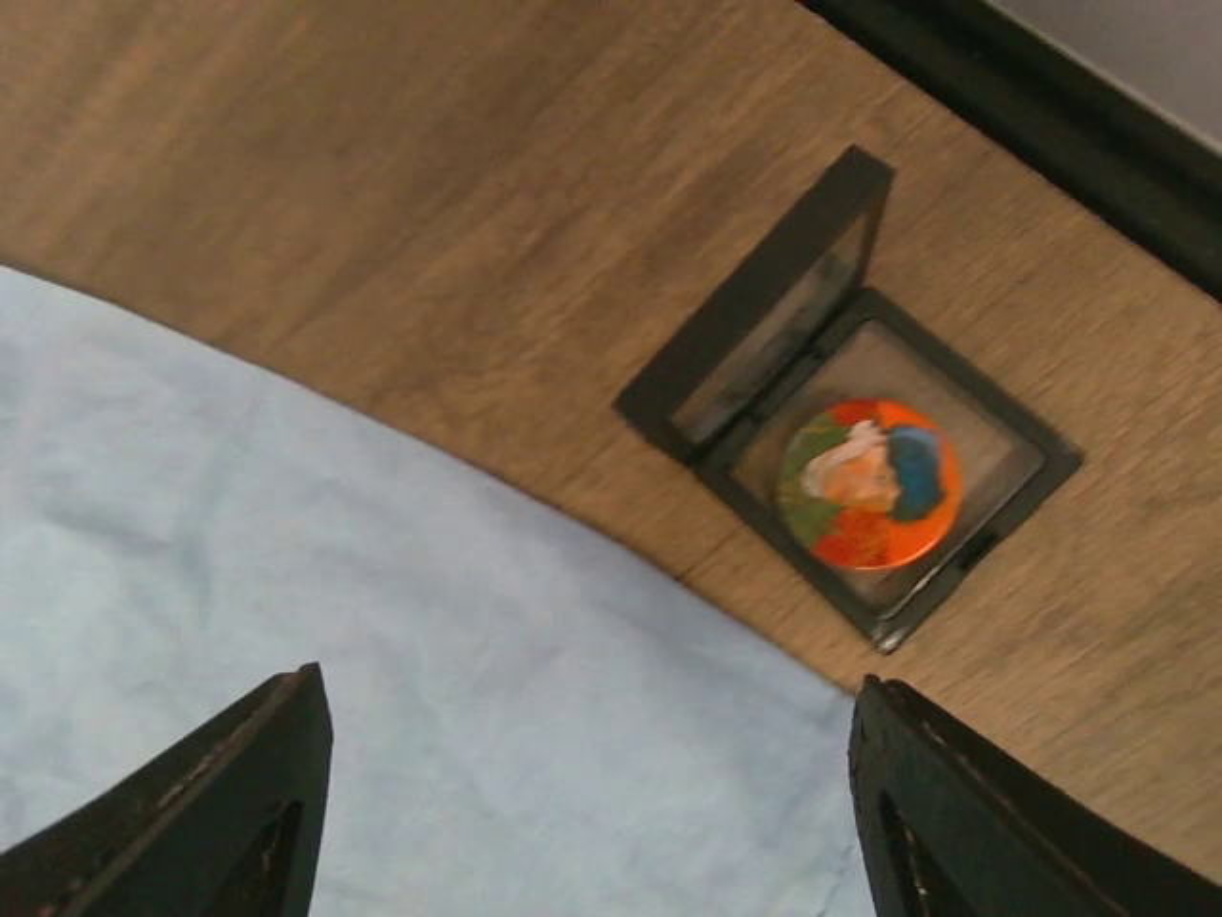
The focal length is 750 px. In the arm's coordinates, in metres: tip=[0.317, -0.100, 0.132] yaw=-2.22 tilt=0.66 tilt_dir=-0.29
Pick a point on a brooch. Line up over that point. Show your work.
Brooch: at (869, 484)
Going straight down, the gripper lands at: (726, 657)
Offset right in the picture ≈ 0.038 m
Offset up in the picture ≈ 0.044 m
Picture right, in the arm's axes = (cos(yaw), sin(yaw)) = (cos(-2.22), sin(-2.22)) = (-0.605, -0.797)
Picture up, in the arm's axes = (-sin(yaw), cos(yaw)) = (0.797, -0.605)
Move = offset right × picture right + offset up × picture up = 0.038 × (-0.605, -0.797) + 0.044 × (0.797, -0.605) = (0.012, -0.057) m
Target = tip + move = (0.317, -0.100) + (0.012, -0.057) = (0.329, -0.157) m
Distance to move = √(0.012² + (-0.057)²) = 0.058 m
Lined up before the move (within 0.02 m)? 0.058 ≥ 0.02, so no
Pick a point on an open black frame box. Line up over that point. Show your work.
Open black frame box: at (993, 449)
Going straight down, the gripper lands at: (726, 657)
Offset right in the picture ≈ 0.069 m
Offset up in the picture ≈ 0.052 m
Picture right, in the arm's axes = (cos(yaw), sin(yaw)) = (cos(-2.22), sin(-2.22)) = (-0.605, -0.797)
Picture up, in the arm's axes = (-sin(yaw), cos(yaw)) = (0.797, -0.605)
Move = offset right × picture right + offset up × picture up = 0.069 × (-0.605, -0.797) + 0.052 × (0.797, -0.605) = (0.000, -0.086) m
Target = tip + move = (0.317, -0.100) + (0.000, -0.086) = (0.317, -0.186) m
Distance to move = √(0.000² + (-0.086)²) = 0.086 m
Lined up before the move (within 0.02 m)? 0.086 ≥ 0.02, so no
